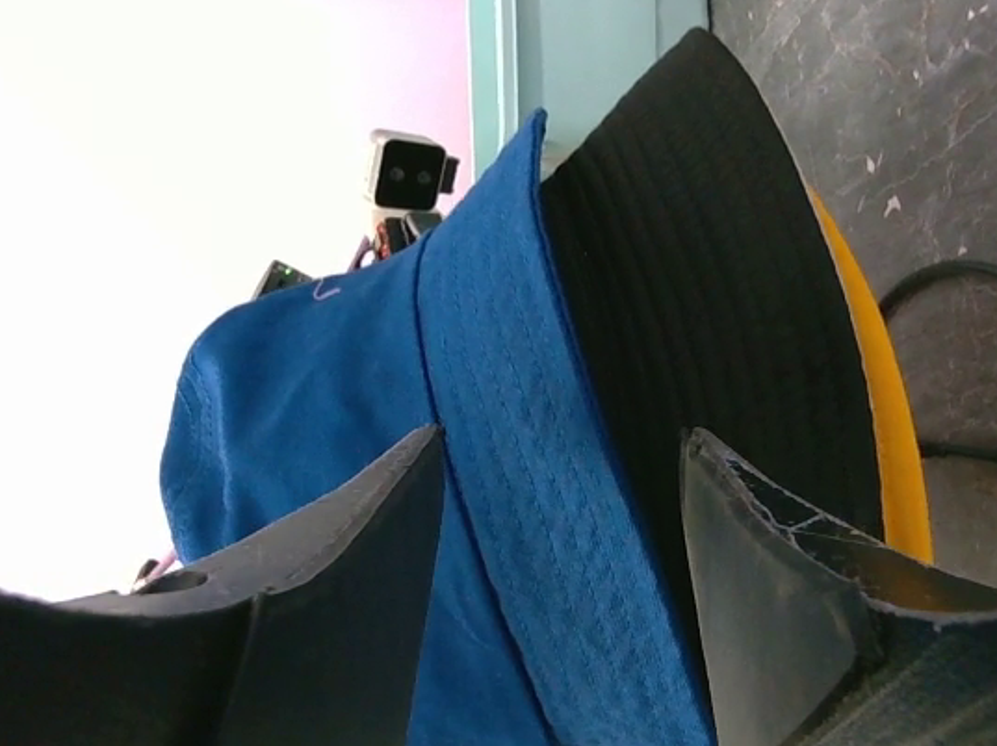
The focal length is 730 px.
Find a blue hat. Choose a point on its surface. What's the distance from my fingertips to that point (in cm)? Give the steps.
Where the fingertips would meet: at (558, 448), depth ≈ 14.9 cm
Blue hat: at (561, 655), depth ≈ 18.4 cm
Ahead = object depth − fingertip depth = 18.4 − 14.9 = 3.5 cm
Right of the fingertips ≈ 0.0 cm
Down from the fingertips ≈ 5.7 cm
Distance = √(ahead² + right² + down²) = √(3.5² + 0.0² + 5.7²) = 6.7 cm
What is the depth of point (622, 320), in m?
0.186
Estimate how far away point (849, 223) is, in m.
0.338
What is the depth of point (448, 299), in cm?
19.5
